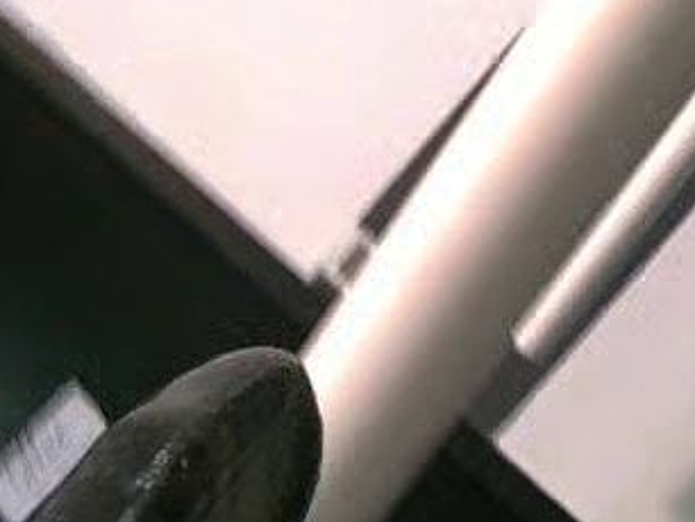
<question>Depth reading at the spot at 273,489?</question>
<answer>about 9.2 cm</answer>
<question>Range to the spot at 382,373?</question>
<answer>about 15.4 cm</answer>
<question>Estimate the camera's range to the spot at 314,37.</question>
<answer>about 85.4 cm</answer>
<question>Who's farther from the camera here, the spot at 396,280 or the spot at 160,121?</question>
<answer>the spot at 160,121</answer>
